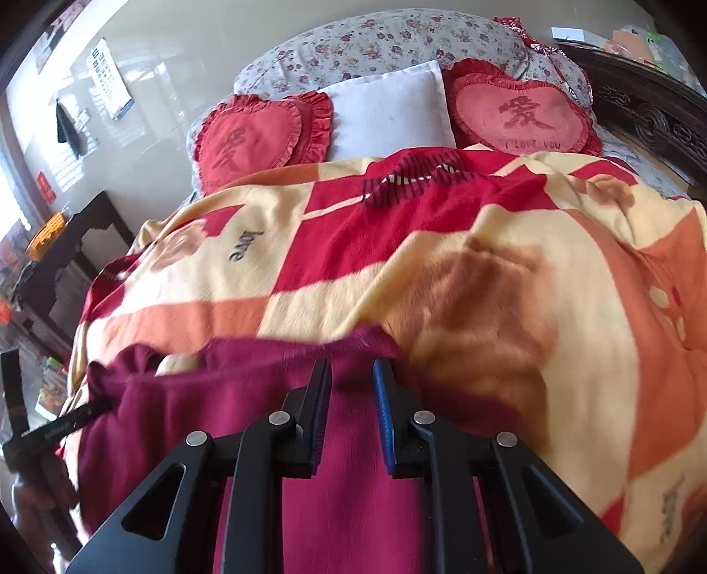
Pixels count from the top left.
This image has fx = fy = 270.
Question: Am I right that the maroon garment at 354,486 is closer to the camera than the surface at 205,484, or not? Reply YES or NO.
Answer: NO

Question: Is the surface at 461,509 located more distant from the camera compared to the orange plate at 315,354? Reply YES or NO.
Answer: I can't find the orange plate in this picture.

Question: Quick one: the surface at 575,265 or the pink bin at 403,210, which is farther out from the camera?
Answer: I don't see a pink bin.

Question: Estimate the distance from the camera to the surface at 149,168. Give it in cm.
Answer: approx. 96.8 centimeters

